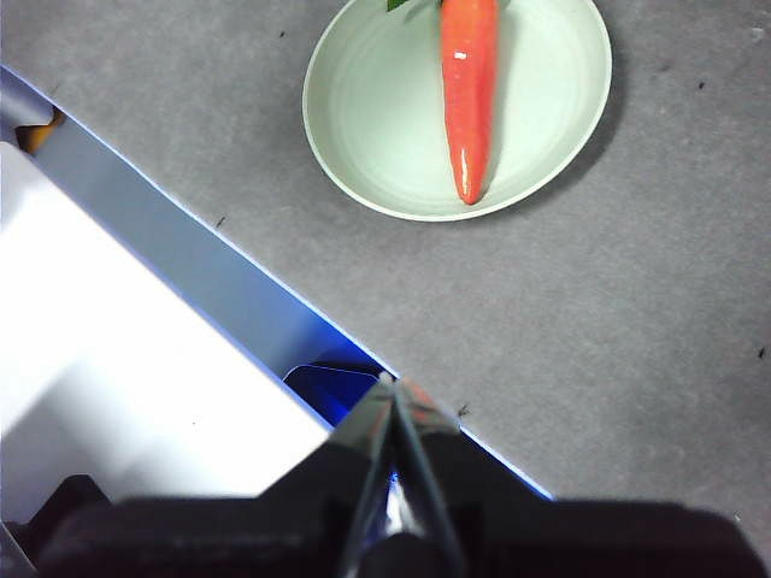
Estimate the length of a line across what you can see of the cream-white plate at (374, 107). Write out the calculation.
Real size ≈ 19.3 cm
Edge pixels: (304, 110), (601, 110)
Apparent size = 601 - 304 = 297 px
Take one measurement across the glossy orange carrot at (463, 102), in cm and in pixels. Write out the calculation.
Real size ≈ 3.0 cm
Edge pixels: (445, 102), (493, 102)
Apparent size = 493 - 445 = 48 px
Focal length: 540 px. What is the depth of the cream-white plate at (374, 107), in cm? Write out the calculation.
Depth = focal length * real size / apparent size = 540 * 19.3 / 297 = 35.1 cm
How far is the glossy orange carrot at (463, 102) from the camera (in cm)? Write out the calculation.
Depth = focal length * real size / apparent size = 540 * 3.0 / 48 = 33.8 cm
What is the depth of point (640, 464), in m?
0.290
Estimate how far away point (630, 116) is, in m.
0.340
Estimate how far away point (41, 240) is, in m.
0.433
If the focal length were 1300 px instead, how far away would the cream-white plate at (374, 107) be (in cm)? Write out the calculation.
Depth = focal length * real size / apparent size = 1300 * 19.3 / 297 = 84.5 cm
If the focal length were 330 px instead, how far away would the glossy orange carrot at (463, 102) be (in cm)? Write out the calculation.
Depth = focal length * real size / apparent size = 330 * 3.0 / 48 = 20.6 cm
